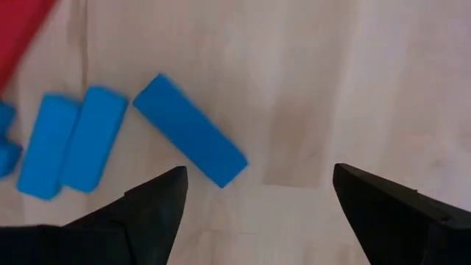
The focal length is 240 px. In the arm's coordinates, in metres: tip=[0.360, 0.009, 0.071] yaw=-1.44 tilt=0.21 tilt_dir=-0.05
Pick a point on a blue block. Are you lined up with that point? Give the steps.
Blue block: at (163, 104)
Where the gripper would land: (246, 143)
Error right in the image ≈ -0.059 m
Error up in the image ≈ 0.030 m
Image right, in the arm's axes = (cos(yaw), sin(yaw)) = (cos(-1.44), sin(-1.44)) = (0.130, -0.991)
Image up, in the arm's axes = (-sin(yaw), cos(yaw)) = (0.991, 0.130)
Move = error right · image right + error up · image up = -0.059 · (0.130, -0.991) + 0.030 · (0.991, 0.130) = (0.022, 0.062) m
Goal = tip + move = (0.360, 0.009) + (0.022, 0.062) = (0.382, 0.071) m
Length of the move = √(0.022² + 0.062²) = 0.066 m
Lined up (within 0.02 m)? 0.066 ≥ 0.02, so no
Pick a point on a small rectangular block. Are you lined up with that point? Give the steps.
Small rectangular block: at (38, 181)
Where the gripper would land: (246, 143)
Error right in the image ≈ -0.147 m
Error up in the image ≈ -0.023 m
Image right, in the arm's axes = (cos(yaw), sin(yaw)) = (cos(-1.44), sin(-1.44)) = (0.130, -0.991)
Image up, in the arm's axes = (-sin(yaw), cos(yaw)) = (0.991, 0.130)
Move = error right · image right + error up · image up = -0.147 · (0.130, -0.991) + (-0.023) · (0.991, 0.130) = (-0.042, 0.143) m
Goal = tip + move = (0.360, 0.009) + (-0.042, 0.143) = (0.318, 0.152) m
Length of the move = √((-0.042)² + 0.143²) = 0.149 m
Lined up (within 0.02 m)? 0.149 ≥ 0.02, so no
